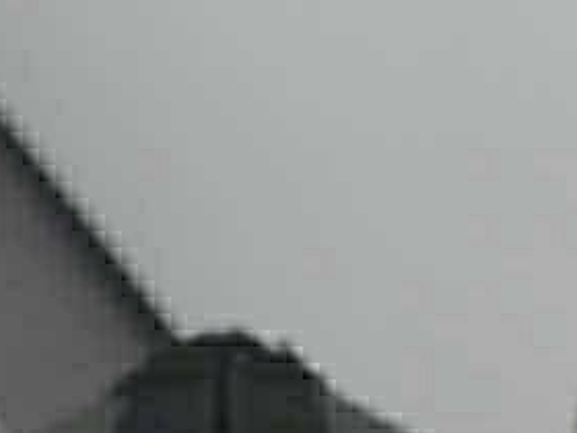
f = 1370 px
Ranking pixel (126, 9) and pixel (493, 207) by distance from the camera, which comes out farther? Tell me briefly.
As for pixel (126, 9) and pixel (493, 207), the farther away is pixel (126, 9).
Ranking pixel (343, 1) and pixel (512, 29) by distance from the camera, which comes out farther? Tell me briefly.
As for pixel (343, 1) and pixel (512, 29), the farther away is pixel (343, 1).
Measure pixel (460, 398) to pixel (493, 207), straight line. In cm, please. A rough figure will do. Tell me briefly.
A string stretched from pixel (460, 398) to pixel (493, 207) would measure 18 cm.
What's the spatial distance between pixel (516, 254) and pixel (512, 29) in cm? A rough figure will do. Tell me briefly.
The real-world distance between pixel (516, 254) and pixel (512, 29) is approximately 17 cm.
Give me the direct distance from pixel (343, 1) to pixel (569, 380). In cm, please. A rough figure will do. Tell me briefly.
Measured in 3D, the distance from pixel (343, 1) to pixel (569, 380) is 38 cm.
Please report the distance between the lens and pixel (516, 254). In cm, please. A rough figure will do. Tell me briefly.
The z-distance from the camera to pixel (516, 254) is 104 cm.
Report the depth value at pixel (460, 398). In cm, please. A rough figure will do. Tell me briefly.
Relative to the camera, pixel (460, 398) sits at a depth of 114 cm.
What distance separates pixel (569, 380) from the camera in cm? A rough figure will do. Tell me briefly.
Measured from the camera, pixel (569, 380) is 103 cm away.
